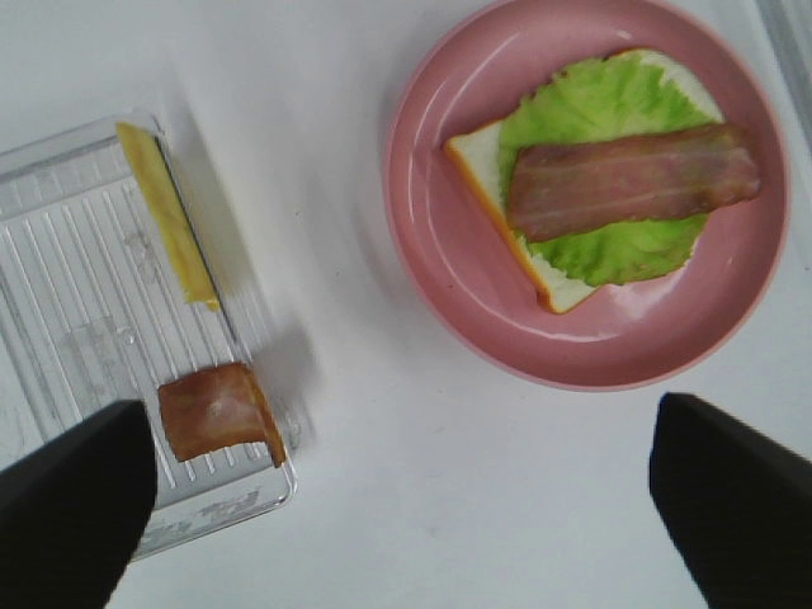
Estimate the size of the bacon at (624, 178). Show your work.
Actual size ≈ 12.8 cm
Opposite edges: (509, 198), (752, 158)
Size in pixels = √((752 - 509)² + (198 - 158)²) = 246 px
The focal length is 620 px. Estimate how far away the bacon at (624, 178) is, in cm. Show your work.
Depth = focal length · actual size / size in pixels = 620 · 12.8 / 246 = 32.3 cm
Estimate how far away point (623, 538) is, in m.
0.347
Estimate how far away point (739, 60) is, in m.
0.320
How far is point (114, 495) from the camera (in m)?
0.104
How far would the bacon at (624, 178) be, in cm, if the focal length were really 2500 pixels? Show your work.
Depth = focal length · actual size / size in pixels = 2500 · 12.8 / 246 = 130.1 cm
